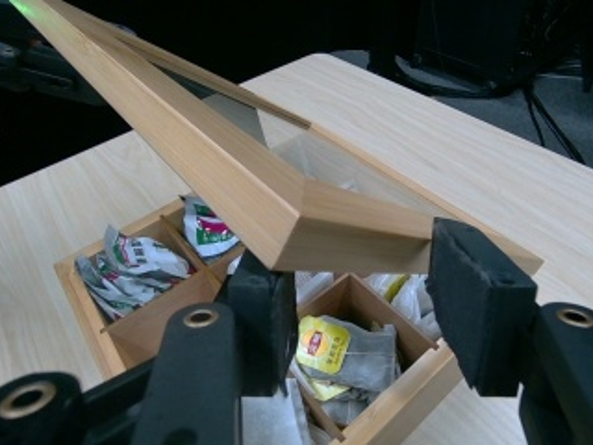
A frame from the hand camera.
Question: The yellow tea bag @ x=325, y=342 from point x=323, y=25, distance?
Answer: about 147.0 cm

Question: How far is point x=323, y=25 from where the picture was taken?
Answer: about 147.2 cm

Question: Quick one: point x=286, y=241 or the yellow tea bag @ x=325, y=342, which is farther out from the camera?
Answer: the yellow tea bag @ x=325, y=342

